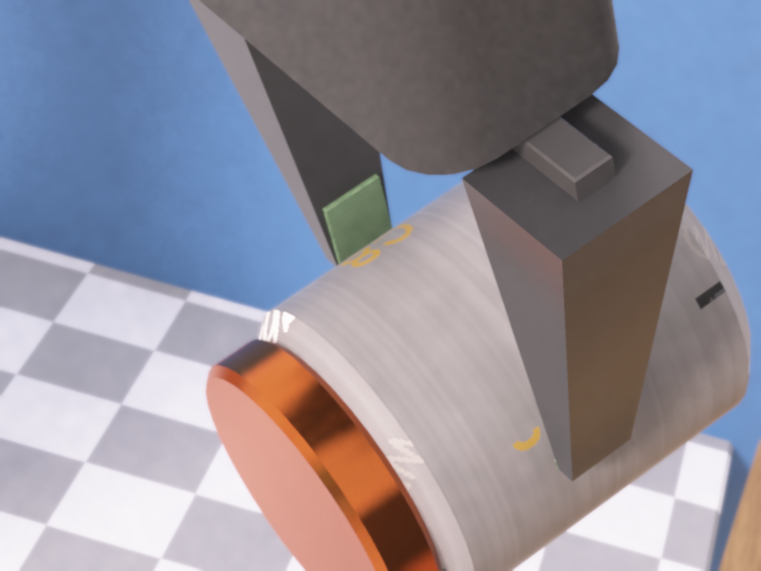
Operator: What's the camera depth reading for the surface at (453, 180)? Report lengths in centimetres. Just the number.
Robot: 104.3
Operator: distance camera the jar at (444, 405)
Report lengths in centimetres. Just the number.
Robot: 53.8
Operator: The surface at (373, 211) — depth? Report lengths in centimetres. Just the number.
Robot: 59.3
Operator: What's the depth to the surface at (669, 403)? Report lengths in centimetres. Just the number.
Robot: 56.2
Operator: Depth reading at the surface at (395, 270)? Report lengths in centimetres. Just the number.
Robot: 55.7
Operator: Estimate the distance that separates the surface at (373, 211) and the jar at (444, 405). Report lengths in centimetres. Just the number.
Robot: 7.1
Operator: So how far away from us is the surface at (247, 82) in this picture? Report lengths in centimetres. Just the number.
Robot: 55.9
